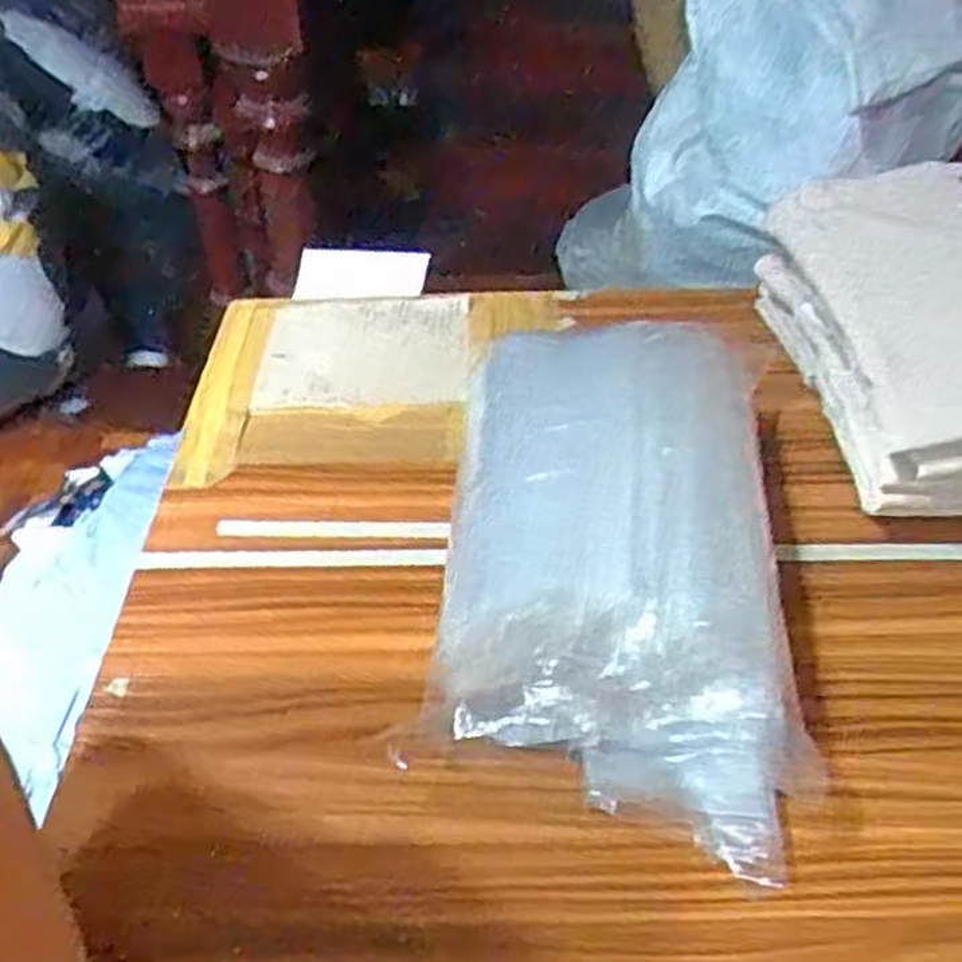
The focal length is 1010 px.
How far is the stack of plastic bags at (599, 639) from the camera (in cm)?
55.2
